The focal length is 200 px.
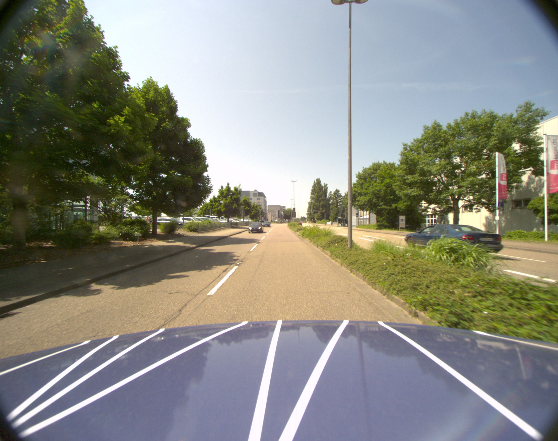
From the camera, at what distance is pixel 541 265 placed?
7193 millimetres

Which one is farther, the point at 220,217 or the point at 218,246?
the point at 220,217

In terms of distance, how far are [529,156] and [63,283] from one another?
1330 inches

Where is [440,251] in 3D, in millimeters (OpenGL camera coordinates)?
(3554, -627, -4331)

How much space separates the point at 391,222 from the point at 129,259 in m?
41.0

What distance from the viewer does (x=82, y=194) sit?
7.21m

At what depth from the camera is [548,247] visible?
11397mm

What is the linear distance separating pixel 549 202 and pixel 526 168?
824 centimetres

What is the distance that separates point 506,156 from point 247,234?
84.1 ft

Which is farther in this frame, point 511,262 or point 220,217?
point 220,217

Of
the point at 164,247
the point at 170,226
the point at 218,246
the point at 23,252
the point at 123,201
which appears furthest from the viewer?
the point at 170,226

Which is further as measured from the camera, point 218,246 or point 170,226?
point 170,226

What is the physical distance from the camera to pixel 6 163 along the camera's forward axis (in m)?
6.04

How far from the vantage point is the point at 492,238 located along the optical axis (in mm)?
7016

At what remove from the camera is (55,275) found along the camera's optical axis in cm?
583

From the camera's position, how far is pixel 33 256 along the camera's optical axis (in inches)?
295

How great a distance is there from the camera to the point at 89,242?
9.36 m

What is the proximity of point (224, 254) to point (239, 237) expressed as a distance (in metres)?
9.35

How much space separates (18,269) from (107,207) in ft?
29.3

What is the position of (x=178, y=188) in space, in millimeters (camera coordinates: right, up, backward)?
(-6749, 2274, -12999)

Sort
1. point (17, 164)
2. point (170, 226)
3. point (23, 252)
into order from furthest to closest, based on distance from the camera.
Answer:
point (170, 226) > point (23, 252) > point (17, 164)

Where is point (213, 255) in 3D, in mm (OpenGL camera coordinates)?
(-3333, -1648, -9734)

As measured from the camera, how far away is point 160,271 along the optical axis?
6.90 metres
